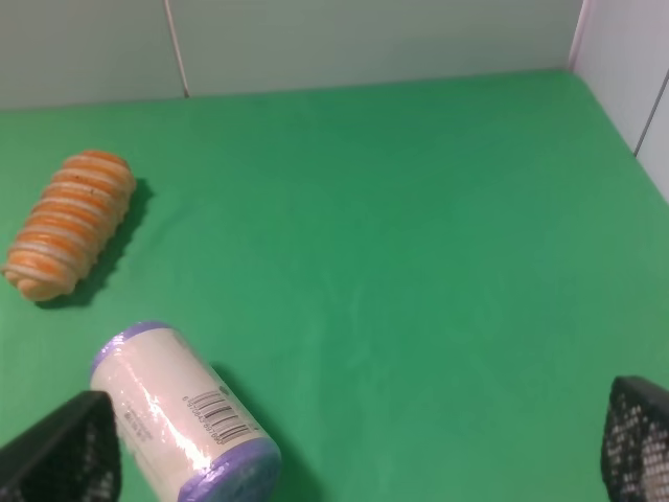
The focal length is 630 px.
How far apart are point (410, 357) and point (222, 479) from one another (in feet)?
0.53

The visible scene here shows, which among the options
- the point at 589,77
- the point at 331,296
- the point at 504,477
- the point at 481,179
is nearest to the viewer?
the point at 504,477

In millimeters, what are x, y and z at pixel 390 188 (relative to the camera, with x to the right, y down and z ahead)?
(47, -55, 553)

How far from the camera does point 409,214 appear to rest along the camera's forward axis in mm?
529

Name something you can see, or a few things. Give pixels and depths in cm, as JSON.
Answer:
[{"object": "can", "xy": [181, 423], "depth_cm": 33.2}]

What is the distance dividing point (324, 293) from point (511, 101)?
1.024 ft

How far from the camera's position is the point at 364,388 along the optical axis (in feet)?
1.35

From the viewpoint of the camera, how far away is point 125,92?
2.096 ft

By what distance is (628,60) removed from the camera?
58.2 centimetres

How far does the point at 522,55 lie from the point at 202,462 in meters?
0.54

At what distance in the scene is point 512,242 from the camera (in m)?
0.51

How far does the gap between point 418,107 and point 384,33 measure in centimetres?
7.9

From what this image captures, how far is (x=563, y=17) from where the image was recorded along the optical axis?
65.3 cm

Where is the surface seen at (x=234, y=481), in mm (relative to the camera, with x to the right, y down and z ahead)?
(-50, 114, 318)

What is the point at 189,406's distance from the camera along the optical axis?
339 mm

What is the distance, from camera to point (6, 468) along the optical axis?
0.09m

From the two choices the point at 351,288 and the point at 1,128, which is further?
the point at 1,128

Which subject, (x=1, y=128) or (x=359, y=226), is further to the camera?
(x=1, y=128)
